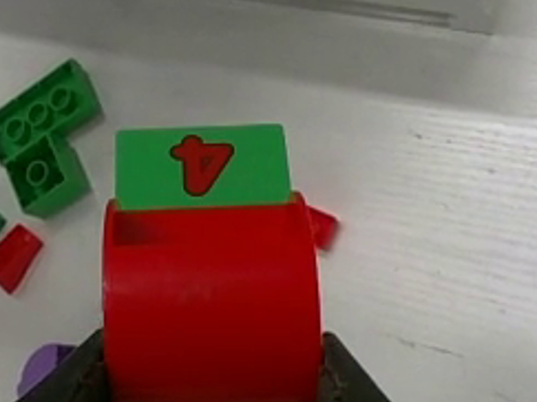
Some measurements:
1. A rope from the camera is just long enough to reach the green brick @ (188, 164). Would it reach the red lego @ (12, 257) too?
no
2. From the camera's view, which way should the red lego @ (12, 257) not be slid if it is meant to get closer to the green brick @ (188, 164) sideways: left or right?
left
3. To shove the red lego @ (12, 257) toward the middle of the image, which side of it do you press on, left or right?
left
